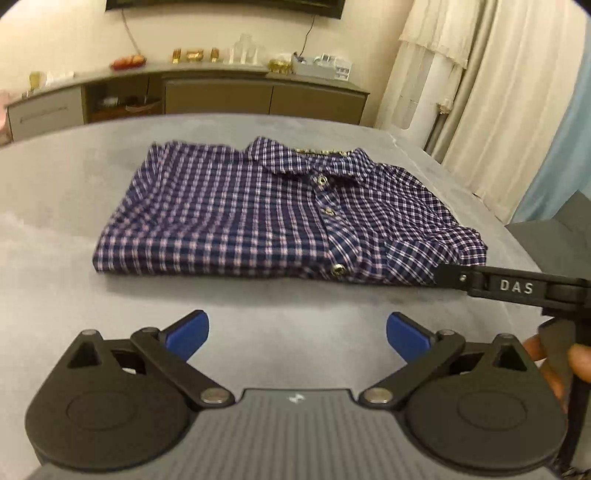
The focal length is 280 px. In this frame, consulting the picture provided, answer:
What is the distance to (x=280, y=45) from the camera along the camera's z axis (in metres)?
1.306

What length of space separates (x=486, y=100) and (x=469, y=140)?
0.302 metres

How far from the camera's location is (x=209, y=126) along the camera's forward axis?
1.598 ft

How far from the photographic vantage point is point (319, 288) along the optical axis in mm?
251

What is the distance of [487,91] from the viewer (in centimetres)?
115.0

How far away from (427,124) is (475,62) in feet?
1.888

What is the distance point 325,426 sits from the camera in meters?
0.052

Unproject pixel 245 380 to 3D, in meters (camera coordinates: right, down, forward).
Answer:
(-0.036, 0.090, 0.179)

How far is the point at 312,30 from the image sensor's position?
126.7 cm

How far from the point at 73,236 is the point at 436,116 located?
192.4cm

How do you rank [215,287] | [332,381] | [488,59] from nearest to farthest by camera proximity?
[332,381] → [215,287] → [488,59]

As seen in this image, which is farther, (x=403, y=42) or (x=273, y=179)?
(x=403, y=42)

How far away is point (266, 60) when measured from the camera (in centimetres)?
134.4

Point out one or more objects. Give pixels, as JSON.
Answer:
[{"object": "plaid shirt", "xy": [266, 218]}]

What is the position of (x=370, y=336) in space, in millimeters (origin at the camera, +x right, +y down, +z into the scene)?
(64, 72, 224)

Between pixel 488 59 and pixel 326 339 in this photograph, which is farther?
pixel 488 59

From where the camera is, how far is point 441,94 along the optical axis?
53.72 inches

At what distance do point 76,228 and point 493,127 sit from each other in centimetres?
186.2
